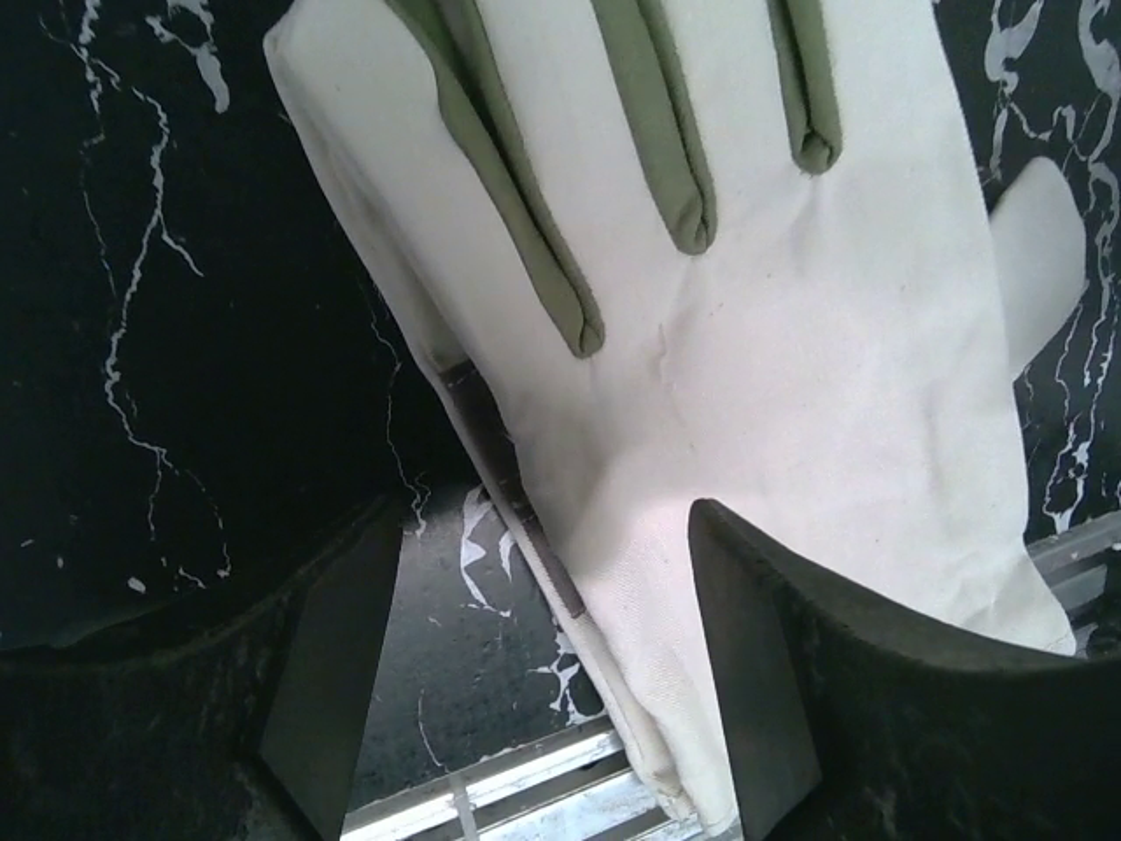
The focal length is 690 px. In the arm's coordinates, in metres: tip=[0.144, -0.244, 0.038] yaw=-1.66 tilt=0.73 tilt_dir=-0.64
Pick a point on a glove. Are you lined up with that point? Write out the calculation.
Glove: pixel (710, 275)
Going straight down, the gripper lands at: (499, 475)
Error right in the picture ~ 0.046 m
Error up in the picture ~ 0.049 m
Picture right, in the arm's axes = (cos(yaw), sin(yaw)) = (cos(-1.66), sin(-1.66)) = (-0.089, -0.996)
Picture up, in the arm's axes = (-sin(yaw), cos(yaw)) = (0.996, -0.089)
Move = error right * picture right + error up * picture up = 0.046 * (-0.089, -0.996) + 0.049 * (0.996, -0.089) = (0.045, -0.050) m
New position = tip + move = (0.144, -0.244) + (0.045, -0.050) = (0.189, -0.294) m
Length of the move = sqrt(0.045**2 + (-0.050)**2) = 0.067 m
Lined up (within 0.02 m)? 0.067 >= 0.02, so no
